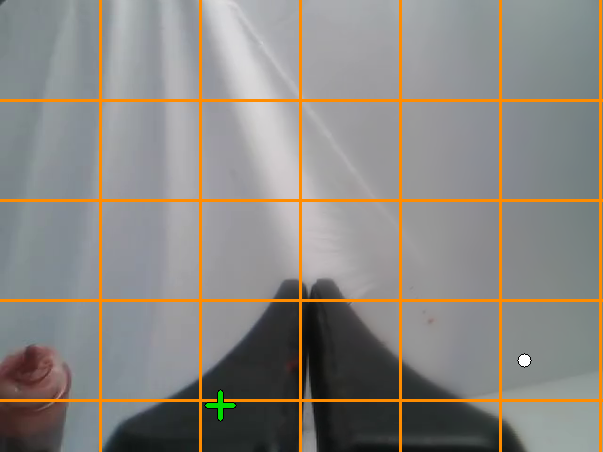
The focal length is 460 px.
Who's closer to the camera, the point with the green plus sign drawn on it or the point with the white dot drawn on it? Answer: point with the green plus sign drawn on it
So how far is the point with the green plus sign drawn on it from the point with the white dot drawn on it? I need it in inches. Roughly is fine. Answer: 29
